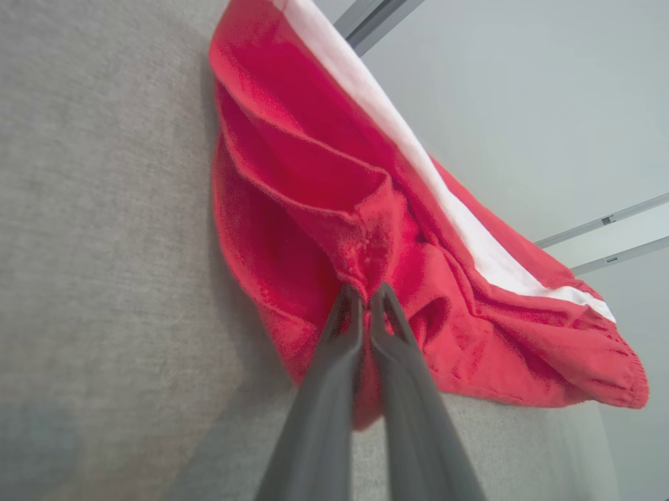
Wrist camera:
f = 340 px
From this vantage point, how far off is the spot at pixel 427,232? Tell me briefly. Answer: Depth: 0.167 metres.
Depth comparison between the spot at pixel 173,93 and the spot at pixel 70,156: which is farther? Answer in a sentence. Answer: It's the spot at pixel 173,93.
Which of the spot at pixel 75,65 and the spot at pixel 308,22 is the camera farther from? Answer in a sentence. Answer: I'd go with the spot at pixel 308,22.
What is the distance between the spot at pixel 427,232 and the spot at pixel 70,156, measured point to point? Tell me briefly. Answer: Roughly 0.135 metres.
From the camera's point of view, how much farther is the spot at pixel 545,138 than the spot at pixel 86,192? Answer in a sentence. Answer: It's 0.612 metres farther away.
